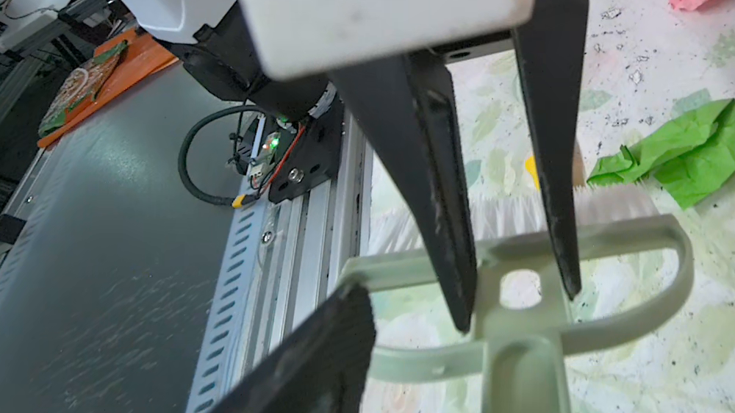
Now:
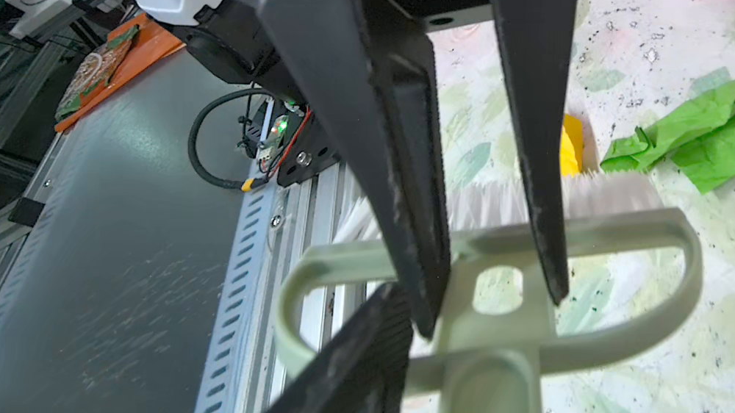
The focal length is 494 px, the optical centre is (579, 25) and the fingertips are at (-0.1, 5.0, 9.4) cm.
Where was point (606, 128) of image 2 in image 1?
[593, 147]
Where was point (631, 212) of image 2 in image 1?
[630, 219]
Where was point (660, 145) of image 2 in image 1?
[644, 162]
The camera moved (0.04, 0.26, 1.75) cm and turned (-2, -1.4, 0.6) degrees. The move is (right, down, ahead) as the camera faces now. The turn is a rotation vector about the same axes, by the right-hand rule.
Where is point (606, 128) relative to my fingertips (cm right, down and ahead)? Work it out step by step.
Match in image 1: (593, 147)
Lens distortion: small
Corrected for the turn = (593, 147) rotated by (2, 1.4, -0.6) degrees = (606, 129)
Shift in y = 129 - 128 = 1 px, too small to triangulate
Depth ≈ 33.8 cm
Right of the camera ≈ 1.9 cm
Down from the camera ≈ 6.6 cm
From the fingertips = (right, down, depth) - fingertips = (1.9, 6.6, 33.8) - (-0.1, 5.0, 9.4) = (2.0, 1.6, 24.4) cm
Between the fingers? no
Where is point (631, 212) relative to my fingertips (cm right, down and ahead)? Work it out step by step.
Match in image 1: (630, 219)
Lens distortion: small, but non-square pixels can throw off triangulation
Depth ≈ 14.6 cm
Right of the camera ≈ 1.6 cm
Down from the camera ≈ 5.1 cm
From the fingertips = (right, down, depth) - fingertips = (1.6, 5.1, 14.6) - (-0.1, 5.0, 9.4) = (1.7, 0.1, 5.2) cm
Between the fingers? no
